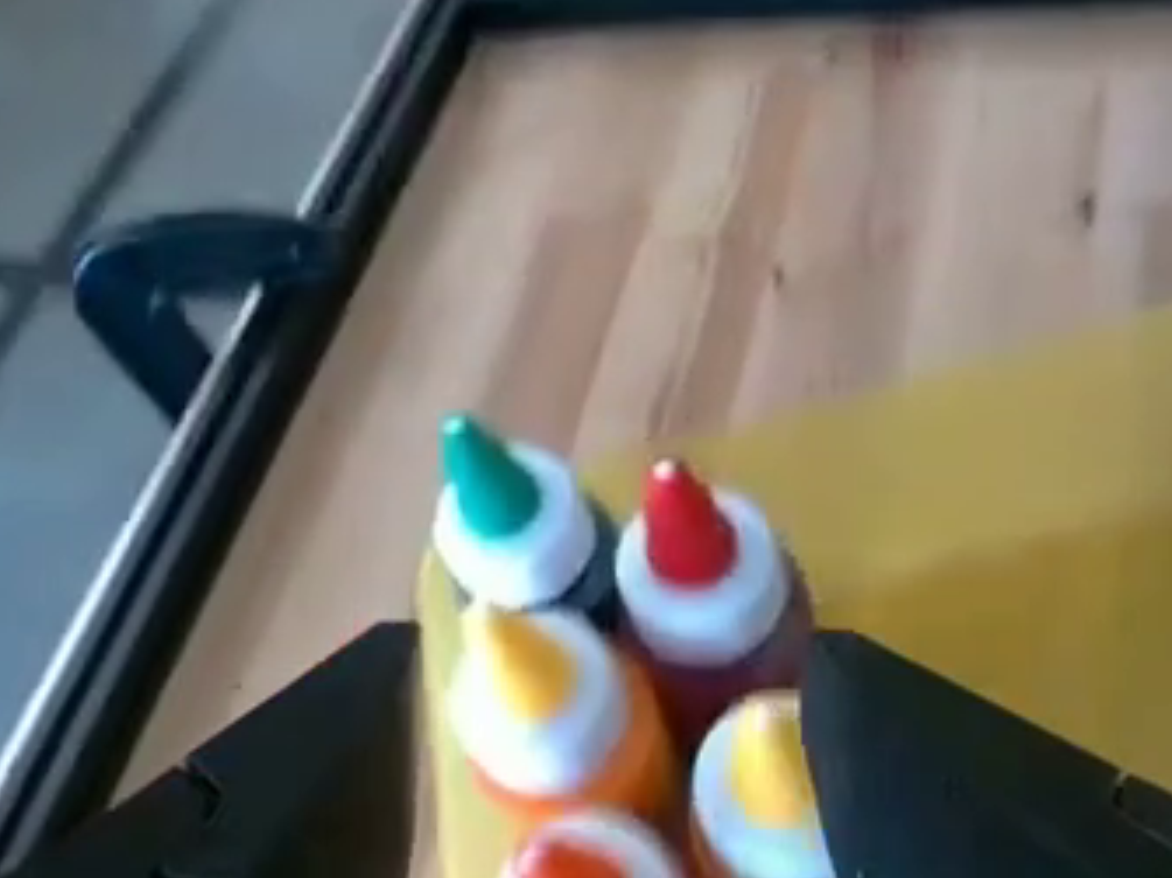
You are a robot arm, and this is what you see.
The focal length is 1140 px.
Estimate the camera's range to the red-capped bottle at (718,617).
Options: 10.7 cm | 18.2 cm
18.2 cm
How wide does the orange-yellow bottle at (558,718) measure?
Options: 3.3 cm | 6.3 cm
3.3 cm
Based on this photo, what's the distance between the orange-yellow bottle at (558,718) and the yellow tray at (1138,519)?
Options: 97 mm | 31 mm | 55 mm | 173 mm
173 mm
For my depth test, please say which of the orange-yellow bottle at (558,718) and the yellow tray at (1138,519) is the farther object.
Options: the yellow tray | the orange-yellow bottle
the yellow tray
